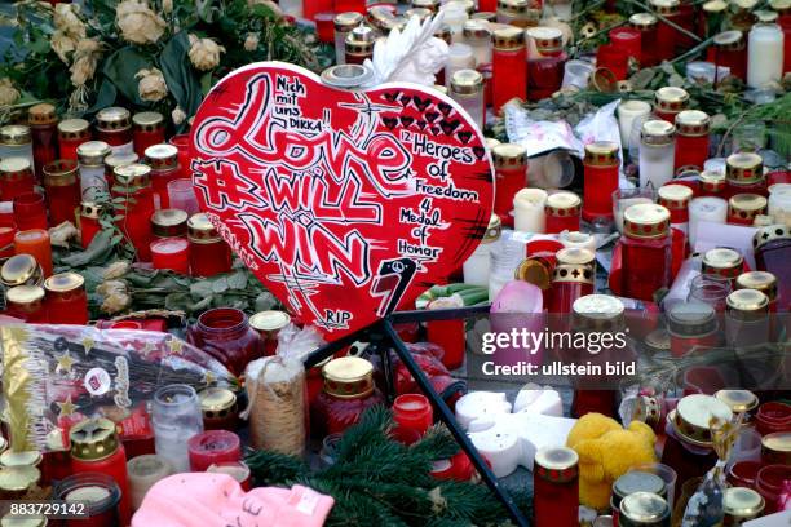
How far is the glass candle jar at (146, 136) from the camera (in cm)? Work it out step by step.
Opposite edges: (142, 111), (142, 155)
Physical size ≈ 9.9 cm
Size in pixels = 155 − 111 = 44 px
Focal length ≈ 1380 px
Distance from the camera = focal length × physical size ÷ size in pixels = 1380 × 9.9 ÷ 44 = 310.5 cm
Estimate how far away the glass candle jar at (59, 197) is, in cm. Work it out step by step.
Opposite edges: (58, 159), (65, 221)
Physical size ≈ 13.2 cm
Size in pixels = √((65 − 58)² + (221 − 159)²) = 62 px
Distance from the camera = focal length × physical size ÷ size in pixels = 1380 × 13.2 ÷ 62 = 293.8 cm
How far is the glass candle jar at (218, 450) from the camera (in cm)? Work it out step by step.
Opposite edges: (188, 451), (242, 451)
Physical size ≈ 7.6 cm
Size in pixels = 242 − 188 = 54 px
Distance from the camera = focal length × physical size ÷ size in pixels = 1380 × 7.6 ÷ 54 = 194.2 cm
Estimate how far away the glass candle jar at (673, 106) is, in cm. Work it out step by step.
Opposite edges: (671, 86), (671, 122)
Physical size ≈ 8.1 cm
Size in pixels = 122 − 86 = 36 px
Distance from the camera = focal length × physical size ÷ size in pixels = 1380 × 8.1 ÷ 36 = 310.5 cm
